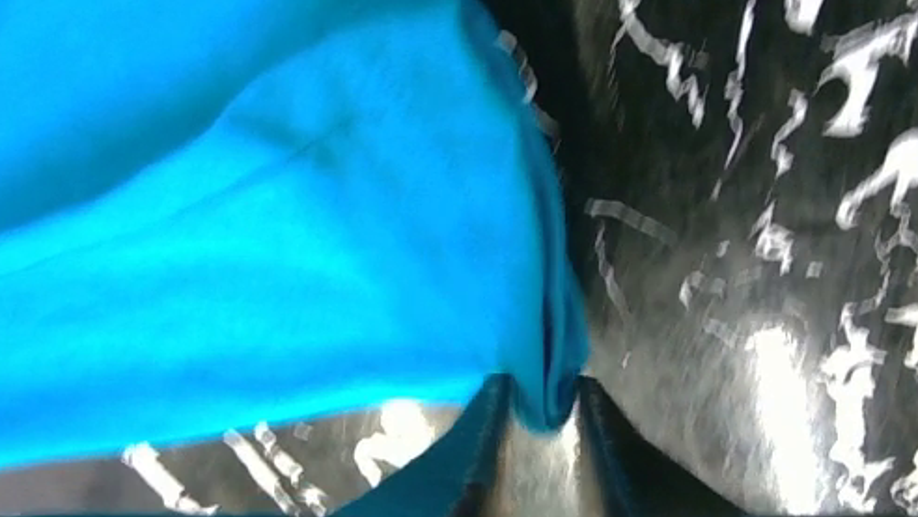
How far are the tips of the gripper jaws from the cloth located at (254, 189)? Around 6.8cm to the cloth located at (254, 189).
